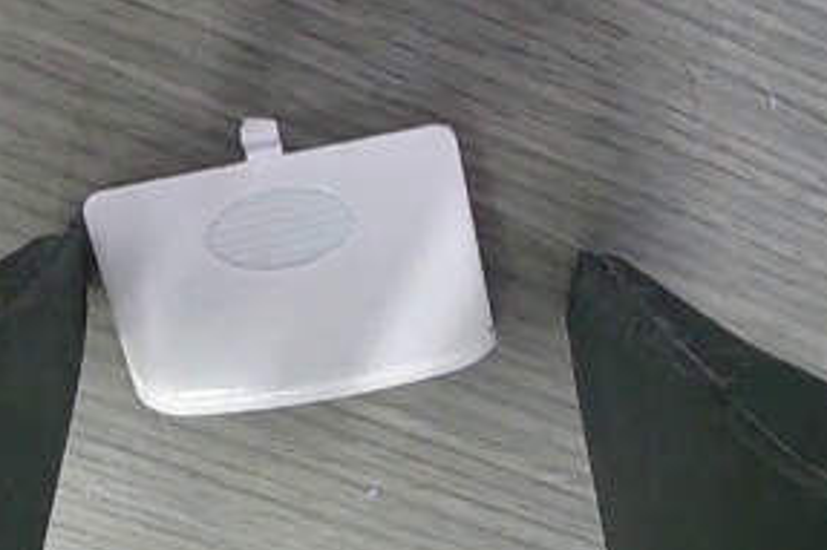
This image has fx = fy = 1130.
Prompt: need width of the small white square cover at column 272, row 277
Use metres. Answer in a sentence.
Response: A gripper closing on the small white square cover at column 272, row 277 needs an opening of about 0.047 metres.

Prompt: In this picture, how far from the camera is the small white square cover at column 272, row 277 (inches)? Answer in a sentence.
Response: Relative to the camera, the small white square cover at column 272, row 277 sits at a depth of 5.7 inches.

